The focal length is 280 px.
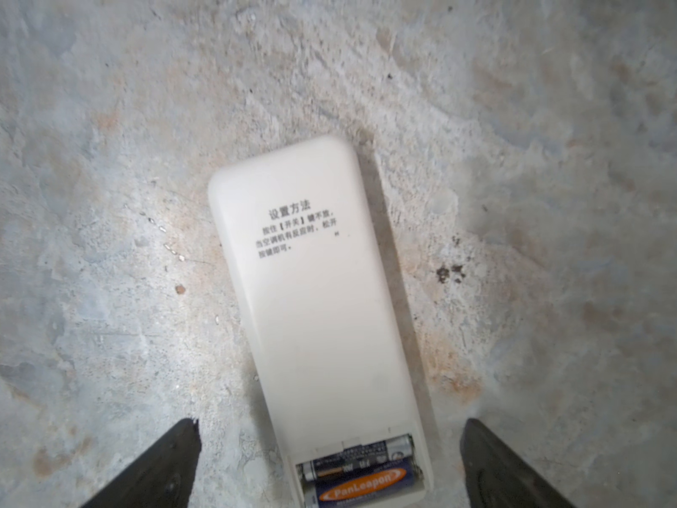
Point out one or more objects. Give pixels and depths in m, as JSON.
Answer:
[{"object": "face-down white remote", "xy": [308, 308], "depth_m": 0.099}]

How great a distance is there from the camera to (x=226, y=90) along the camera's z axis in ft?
0.375

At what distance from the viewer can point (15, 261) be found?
0.362 ft

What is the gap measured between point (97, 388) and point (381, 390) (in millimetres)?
119

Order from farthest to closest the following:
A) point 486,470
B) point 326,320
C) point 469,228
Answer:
point 469,228 → point 326,320 → point 486,470

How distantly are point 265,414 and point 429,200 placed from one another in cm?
10.7

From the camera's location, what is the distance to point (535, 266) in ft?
0.397

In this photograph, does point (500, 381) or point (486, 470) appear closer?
point (486, 470)

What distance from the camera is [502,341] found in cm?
12.1

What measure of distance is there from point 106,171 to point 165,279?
0.047 metres

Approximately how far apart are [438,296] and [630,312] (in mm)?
79

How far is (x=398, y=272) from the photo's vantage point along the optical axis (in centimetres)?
11.8

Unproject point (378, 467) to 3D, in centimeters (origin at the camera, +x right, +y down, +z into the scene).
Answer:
(1.5, 7.5, 10.3)

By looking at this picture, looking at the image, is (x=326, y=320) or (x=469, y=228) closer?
(x=326, y=320)

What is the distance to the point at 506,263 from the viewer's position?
0.395ft

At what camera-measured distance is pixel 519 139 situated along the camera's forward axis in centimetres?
12.0

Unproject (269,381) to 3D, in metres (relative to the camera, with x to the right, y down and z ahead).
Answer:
(-0.025, 0.043, 0.099)

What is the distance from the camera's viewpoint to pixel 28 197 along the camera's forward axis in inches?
4.35
